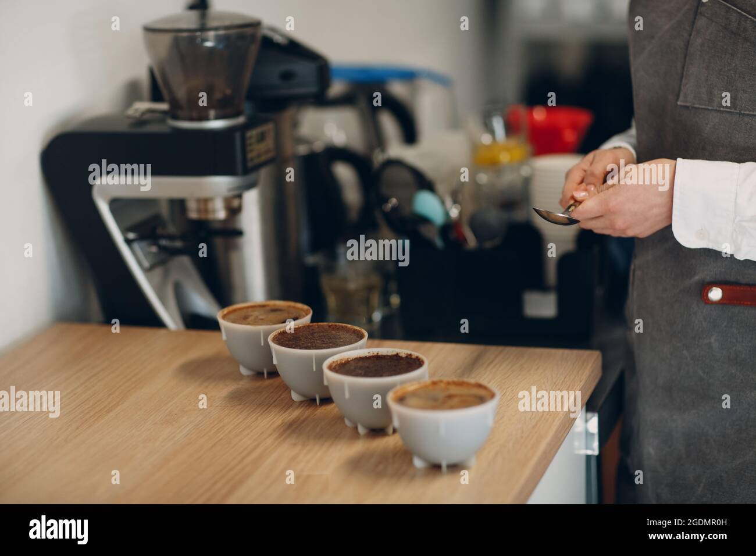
**depth check: the shirt cuff at x=705, y=203 beyond the white ceramic cup at x=442, y=427? Reply YES or NO.**
YES

**Estimate depth: the blue plastic lid at x=384, y=73.**
2.15 meters

**What depth does the camera see the coffee grinder at x=193, y=175 at?**
1.49 meters

**Looking at this photo, what's the depth of the point at x=749, y=68?**
1.38 meters

**Depth estimate for the point at x=4, y=224, please.**
1.50 meters

**I'd like to know the distance between the shirt cuff at x=705, y=203 and the point at x=529, y=314.**
0.33 meters

